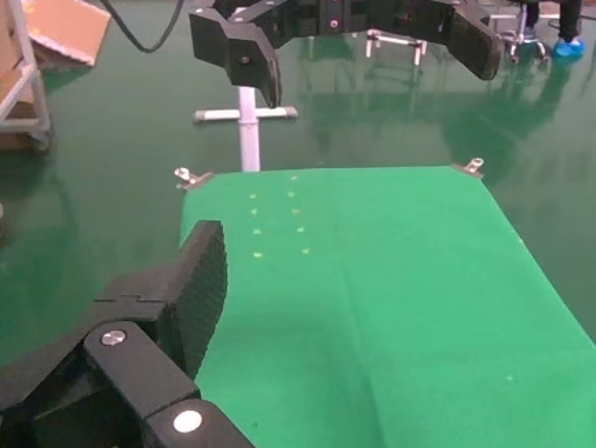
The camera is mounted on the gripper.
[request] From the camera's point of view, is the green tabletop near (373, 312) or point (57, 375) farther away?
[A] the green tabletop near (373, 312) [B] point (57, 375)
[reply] A
